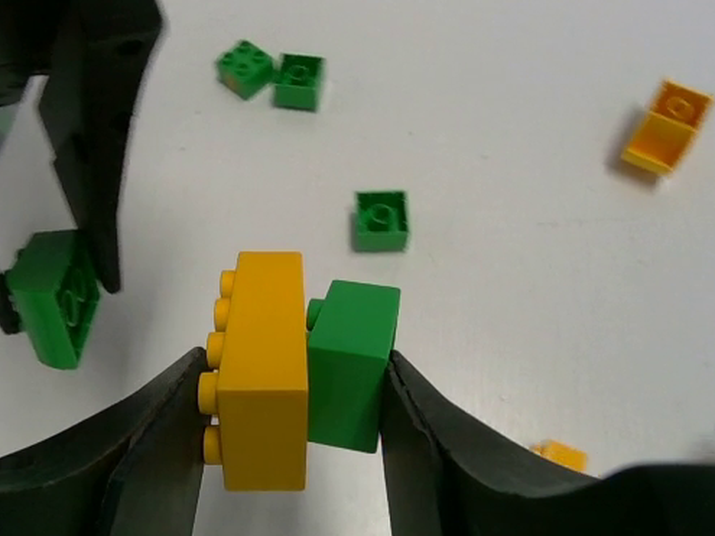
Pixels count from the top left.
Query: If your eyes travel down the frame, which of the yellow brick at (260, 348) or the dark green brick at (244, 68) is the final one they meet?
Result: the yellow brick
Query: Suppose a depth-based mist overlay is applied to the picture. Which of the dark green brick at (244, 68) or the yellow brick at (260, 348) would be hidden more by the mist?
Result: the dark green brick
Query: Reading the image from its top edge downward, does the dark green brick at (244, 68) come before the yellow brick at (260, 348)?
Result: yes
